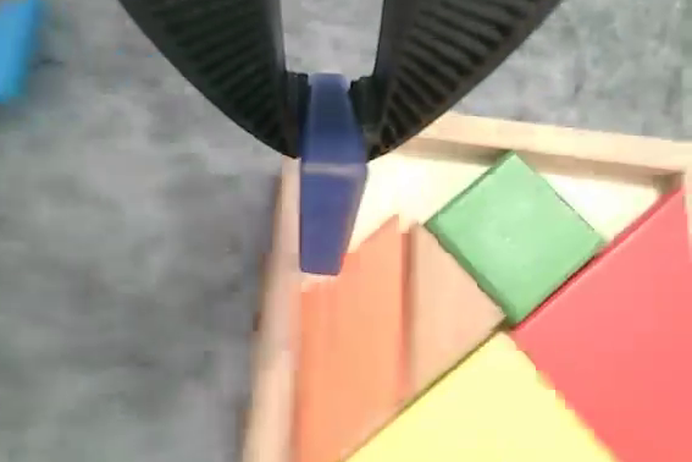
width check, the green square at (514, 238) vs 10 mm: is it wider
Yes
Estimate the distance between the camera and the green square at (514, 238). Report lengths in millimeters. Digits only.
151
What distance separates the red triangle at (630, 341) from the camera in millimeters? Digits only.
144
